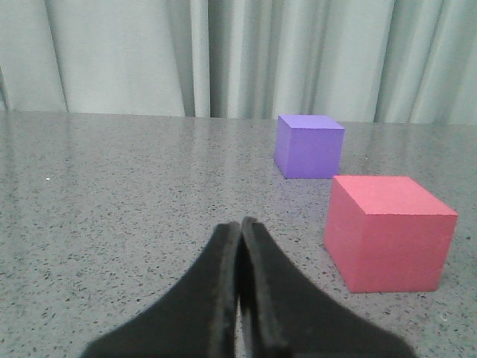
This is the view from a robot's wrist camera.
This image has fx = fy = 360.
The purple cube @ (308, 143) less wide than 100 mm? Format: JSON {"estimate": true}
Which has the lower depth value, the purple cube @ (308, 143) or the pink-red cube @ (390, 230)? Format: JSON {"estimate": "pink-red cube"}
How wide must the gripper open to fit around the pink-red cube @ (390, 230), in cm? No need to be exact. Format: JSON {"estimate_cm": 9}
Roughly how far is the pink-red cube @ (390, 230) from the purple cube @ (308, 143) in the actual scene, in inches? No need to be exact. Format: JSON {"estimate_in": 7}
